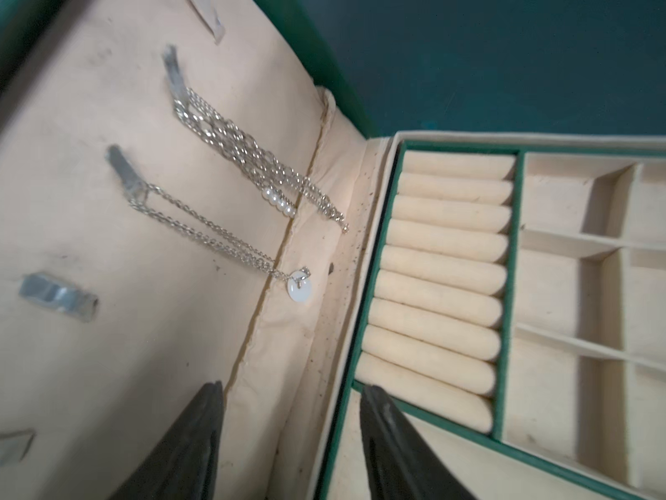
**In which direction and by how much should the end effector translate sideways to align with the small round tag, in mm? Roughly is fine. Return JSON. Positive means right.**
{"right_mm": 3}

